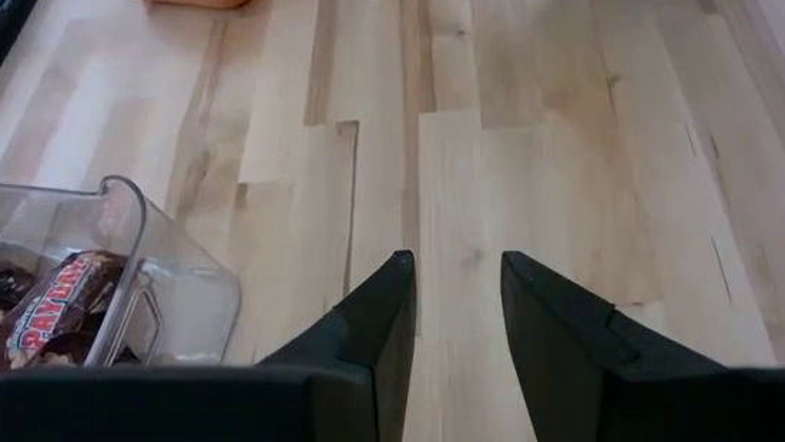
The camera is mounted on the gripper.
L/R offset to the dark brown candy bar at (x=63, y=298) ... 21 cm left
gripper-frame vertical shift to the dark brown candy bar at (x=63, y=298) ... 9 cm down
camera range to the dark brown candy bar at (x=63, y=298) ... 26 cm
